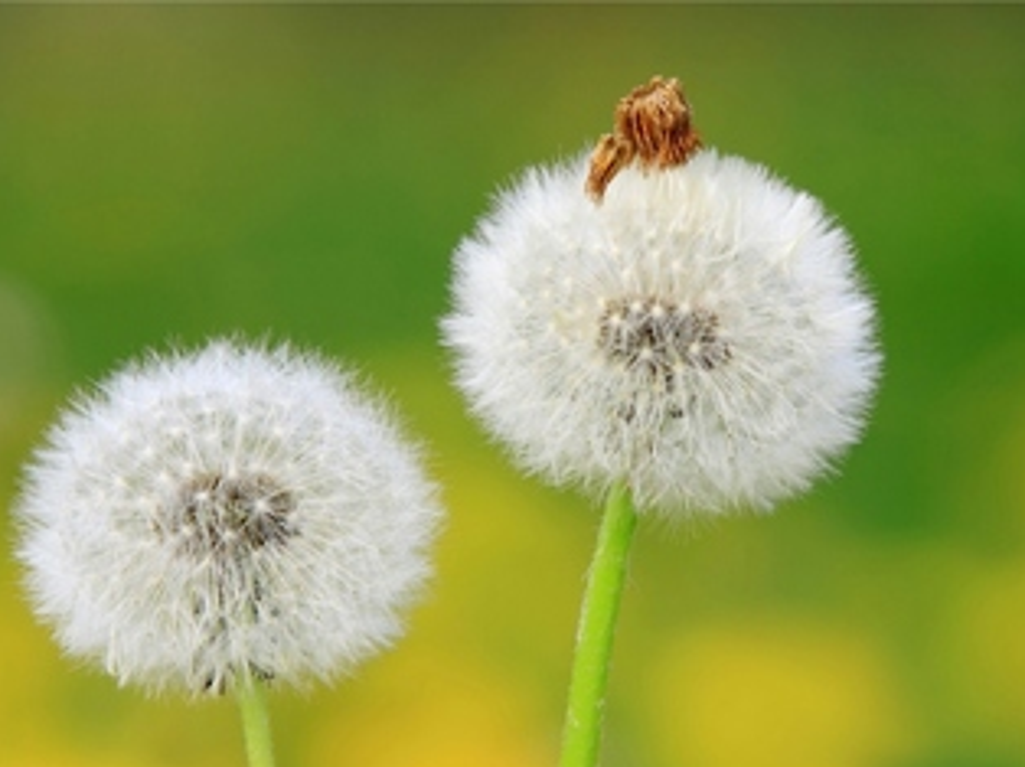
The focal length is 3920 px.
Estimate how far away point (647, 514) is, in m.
0.405
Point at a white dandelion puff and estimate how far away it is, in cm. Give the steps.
Pixel: (664, 328)
Edges: (455, 272), (873, 383)
Apparent span = sqrt((873 - 455)^2 + (383 - 272)^2) = 432 px
Physical span ≈ 4.5 cm
Depth = focal length * physical span / apparent span = 3920 * 4.5 / 432 = 40.8 cm
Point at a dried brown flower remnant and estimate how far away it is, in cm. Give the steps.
Pixel: (644, 135)
Edges: (589, 187), (683, 96)
Apparent span = sqrt((683 - 589)^2 + (187 - 96)^2) = 131 px
Physical span ≈ 1.3 cm
Depth = focal length * physical span / apparent span = 3920 * 1.3 / 131 = 38.9 cm
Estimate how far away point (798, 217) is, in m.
0.406
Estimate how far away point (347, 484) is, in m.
0.421
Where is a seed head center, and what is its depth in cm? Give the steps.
Pixel: (230, 514)
Edges: (168, 520), (292, 510)
Apparent span = sqrt((292 - 168)^2 + (520 - 510)^2) = 124 px
Physical span ≈ 1.3 cm
Depth = focal length * physical span / apparent span = 3920 * 1.3 / 124 = 41.1 cm
